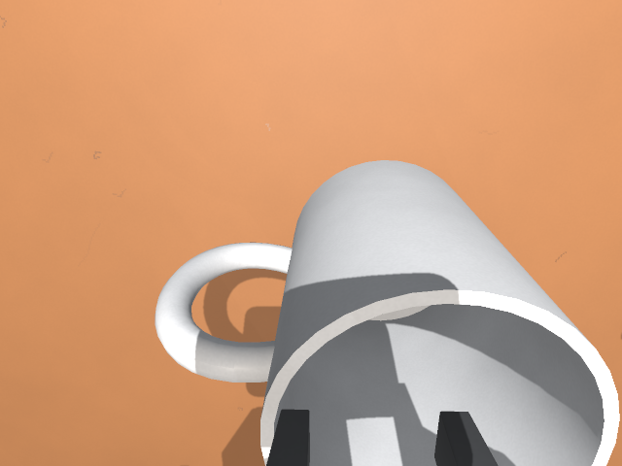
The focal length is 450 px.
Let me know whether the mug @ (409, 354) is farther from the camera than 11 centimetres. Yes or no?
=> yes
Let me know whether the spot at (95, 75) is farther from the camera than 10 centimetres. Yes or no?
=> yes
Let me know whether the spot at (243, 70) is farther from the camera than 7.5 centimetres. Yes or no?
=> yes
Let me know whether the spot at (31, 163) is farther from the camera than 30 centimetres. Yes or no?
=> no
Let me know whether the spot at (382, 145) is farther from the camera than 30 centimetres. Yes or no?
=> no
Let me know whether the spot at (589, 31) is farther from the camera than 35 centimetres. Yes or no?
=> no
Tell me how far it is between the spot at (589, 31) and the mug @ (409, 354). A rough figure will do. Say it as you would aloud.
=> fourteen centimetres
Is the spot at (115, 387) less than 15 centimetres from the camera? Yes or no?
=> no
